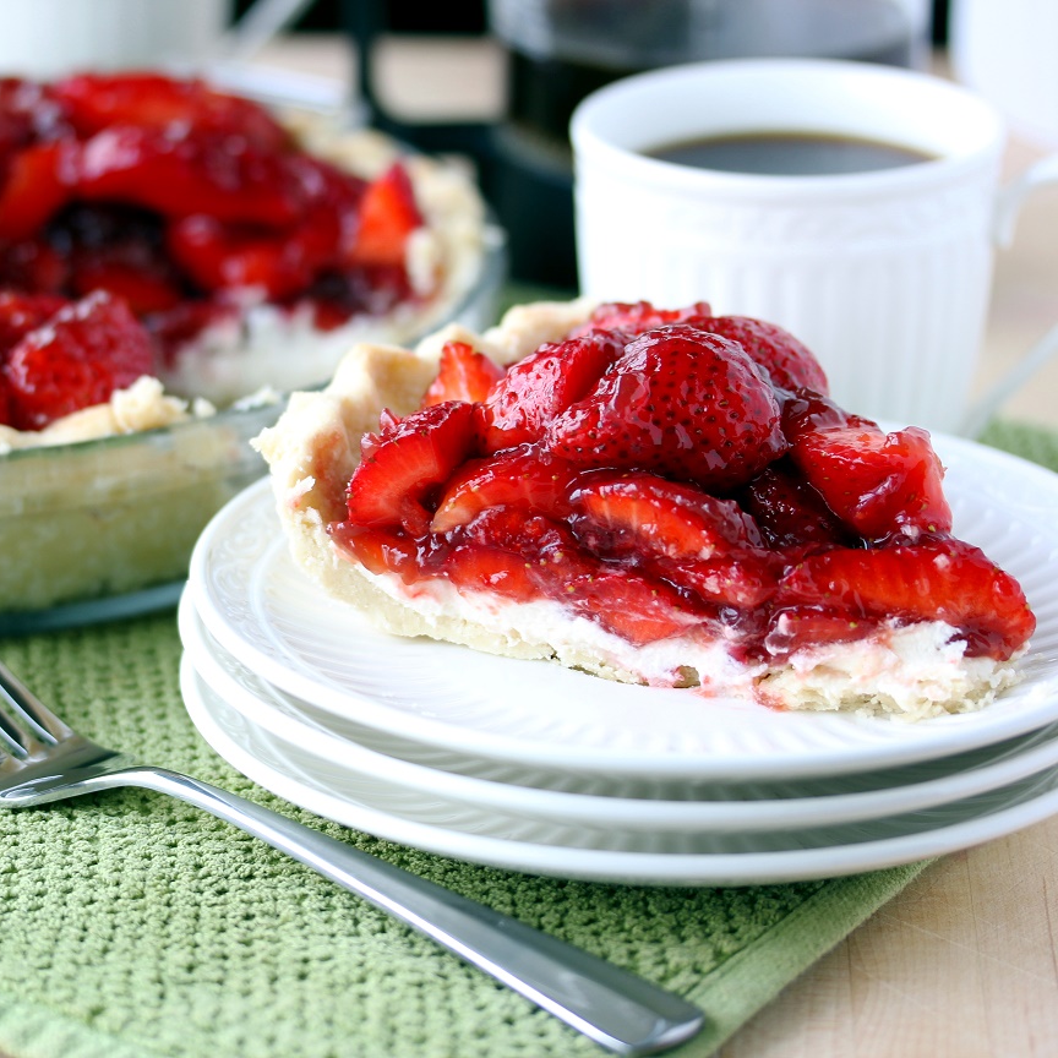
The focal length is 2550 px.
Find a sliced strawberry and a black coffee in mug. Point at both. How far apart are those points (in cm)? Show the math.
Sliced strawberry: at (566, 578), depth ≈ 38.1 cm
Black coffee in mug: at (789, 154), depth ≈ 51.3 cm
Offset in the image plane ≈ 10.2 cm
Depth offset = 51.3 − 38.1 = 13.2 cm
Distance = √(offset in the image plane² + depth offset²) = √(10.2² + 13.2²) = 16.7 cm
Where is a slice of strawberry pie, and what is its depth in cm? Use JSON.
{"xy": [644, 513], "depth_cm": 37.3}
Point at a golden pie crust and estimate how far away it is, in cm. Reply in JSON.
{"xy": [546, 626], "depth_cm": 38.6}
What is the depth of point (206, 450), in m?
0.455
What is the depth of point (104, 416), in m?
0.467
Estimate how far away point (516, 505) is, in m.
0.384
